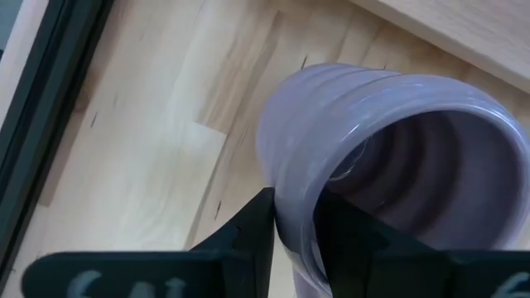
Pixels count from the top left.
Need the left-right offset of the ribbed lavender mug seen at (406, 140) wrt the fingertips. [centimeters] right 5.6
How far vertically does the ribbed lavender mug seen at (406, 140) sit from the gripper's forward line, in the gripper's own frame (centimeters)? up 1.7
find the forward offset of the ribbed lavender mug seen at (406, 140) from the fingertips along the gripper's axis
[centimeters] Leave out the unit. 2.7
